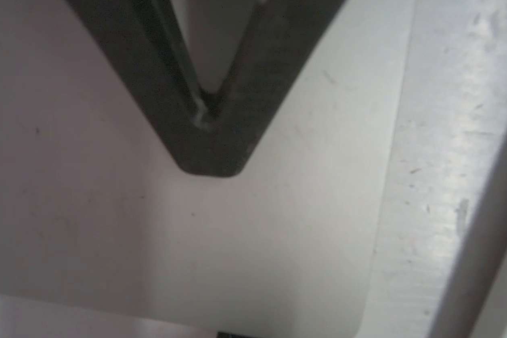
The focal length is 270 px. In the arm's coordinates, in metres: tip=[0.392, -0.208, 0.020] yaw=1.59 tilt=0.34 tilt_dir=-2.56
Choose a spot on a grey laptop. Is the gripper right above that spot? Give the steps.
Grey laptop: pixel (74, 130)
Spot straight below the gripper: (226, 322)
Gap right in the picture ≈ -0.048 m
Gap up in the picture ≈ 0.064 m
Picture right, in the arm's axes = (cos(yaw), sin(yaw)) = (cos(1.59), sin(1.59)) = (-0.019, 1.000)
Picture up, in the arm's axes = (-sin(yaw), cos(yaw)) = (-1.000, -0.019)
Move = gap right × picture right + gap up × picture up = -0.048 × (-0.019, 1.000) + 0.064 × (-1.000, -0.019) = (-0.063, -0.049) m
Goal = tip + move = (0.392, -0.208) + (-0.063, -0.049) = (0.329, -0.257) m
Length of the move = √((-0.063)² + (-0.049)²) = 0.080 m
Lined up (within 0.02 m)? 0.080 ≥ 0.02, so no
